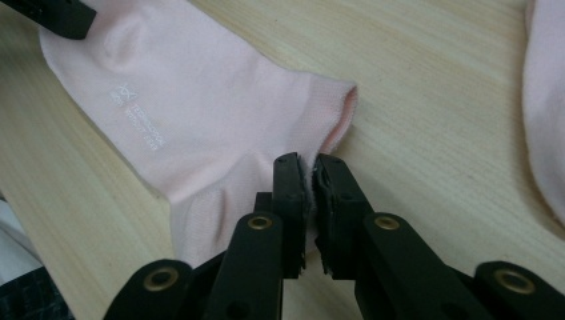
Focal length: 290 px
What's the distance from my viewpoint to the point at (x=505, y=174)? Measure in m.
Measured from the camera, the point at (x=505, y=174) is 0.11m away.
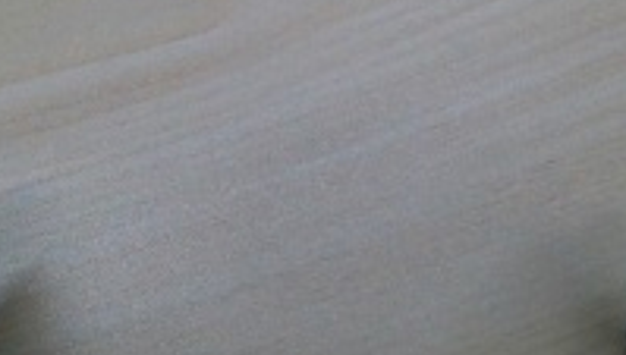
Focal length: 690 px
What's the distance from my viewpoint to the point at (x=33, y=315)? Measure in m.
Measured from the camera, the point at (x=33, y=315) is 0.10m away.
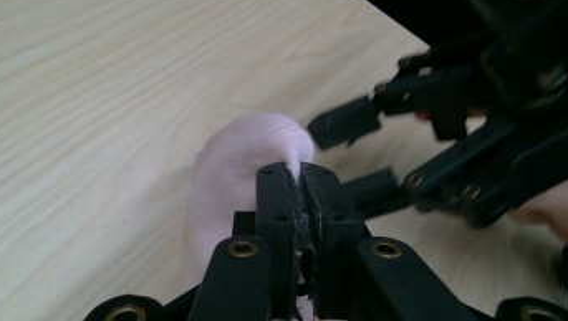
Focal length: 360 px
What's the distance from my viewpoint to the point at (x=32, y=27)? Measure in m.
Measured from the camera, the point at (x=32, y=27) is 0.23m away.
